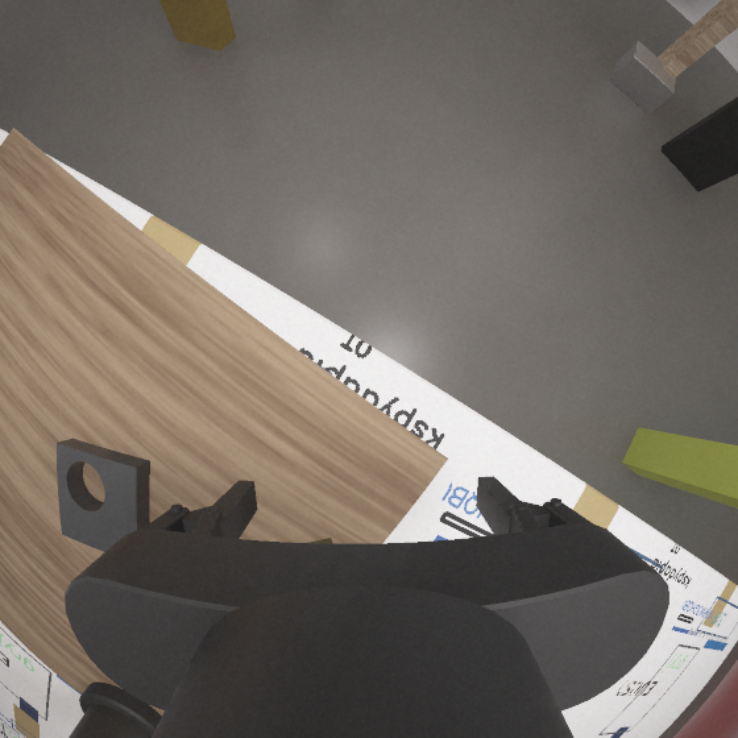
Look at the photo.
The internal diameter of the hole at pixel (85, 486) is 3.2 cm.
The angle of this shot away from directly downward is 5 deg.
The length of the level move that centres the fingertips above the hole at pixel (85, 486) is 16.8 cm.
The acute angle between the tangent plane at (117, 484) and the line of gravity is 90 deg.
